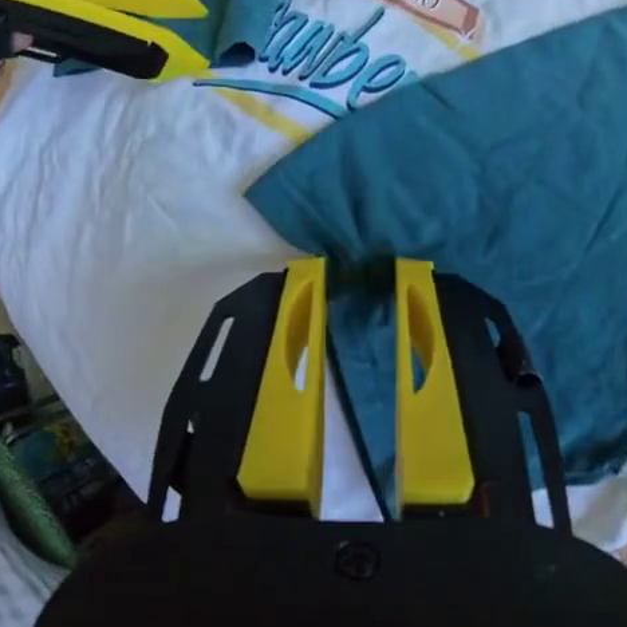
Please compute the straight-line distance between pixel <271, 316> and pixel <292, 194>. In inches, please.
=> around 2.9 in
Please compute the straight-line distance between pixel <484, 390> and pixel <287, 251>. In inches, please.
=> around 4.2 in
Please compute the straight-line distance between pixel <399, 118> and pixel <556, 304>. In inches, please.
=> around 3.9 in
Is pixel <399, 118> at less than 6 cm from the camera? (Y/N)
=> N
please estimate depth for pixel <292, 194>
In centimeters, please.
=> around 15.1 cm
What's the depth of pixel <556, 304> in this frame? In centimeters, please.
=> around 12.7 cm
